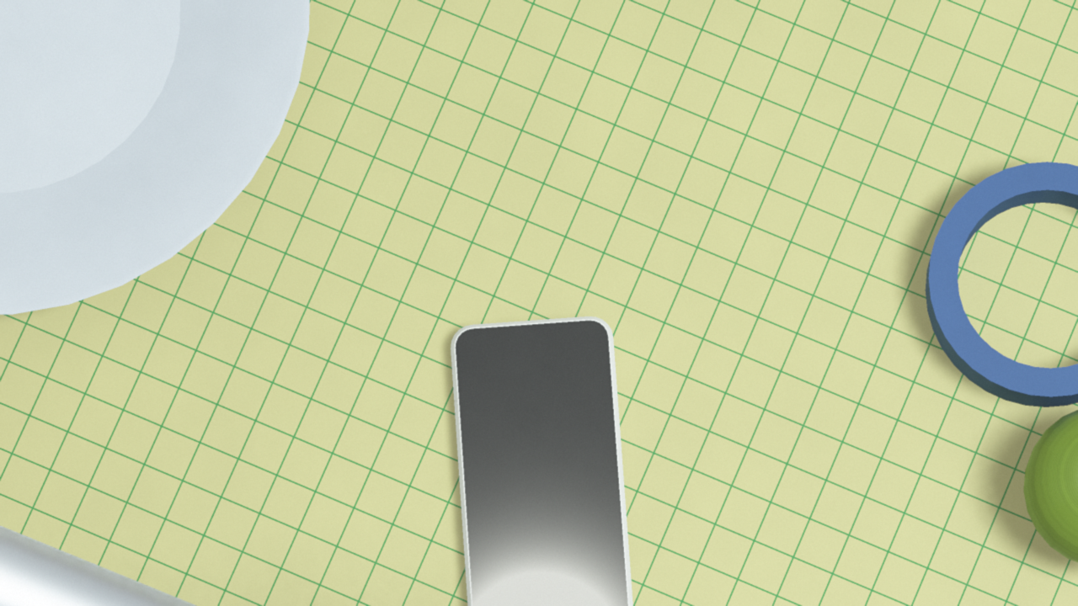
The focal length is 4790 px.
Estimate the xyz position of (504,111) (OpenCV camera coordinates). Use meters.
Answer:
(-0.015, -0.082, 2.041)

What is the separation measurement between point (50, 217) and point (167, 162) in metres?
0.055

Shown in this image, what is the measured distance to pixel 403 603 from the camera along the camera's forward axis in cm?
199.8

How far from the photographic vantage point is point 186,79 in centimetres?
204.0

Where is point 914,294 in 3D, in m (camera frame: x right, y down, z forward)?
(0.158, -0.004, 2.021)

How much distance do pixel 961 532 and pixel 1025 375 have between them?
0.234 ft

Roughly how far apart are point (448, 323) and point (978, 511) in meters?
0.236

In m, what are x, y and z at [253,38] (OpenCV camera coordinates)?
(-0.121, -0.112, 2.034)

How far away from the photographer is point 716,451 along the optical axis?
6.591 feet

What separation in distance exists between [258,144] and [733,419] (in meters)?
0.230

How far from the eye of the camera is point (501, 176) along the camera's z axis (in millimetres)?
2035

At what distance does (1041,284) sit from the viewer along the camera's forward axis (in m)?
2.021

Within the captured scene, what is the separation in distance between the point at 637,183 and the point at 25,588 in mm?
552

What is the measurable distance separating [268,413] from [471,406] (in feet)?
0.282

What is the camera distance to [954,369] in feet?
6.607

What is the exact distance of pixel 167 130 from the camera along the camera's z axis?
203.4 centimetres

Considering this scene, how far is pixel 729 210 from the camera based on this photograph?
6.660 ft

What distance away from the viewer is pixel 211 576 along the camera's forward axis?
6.569ft
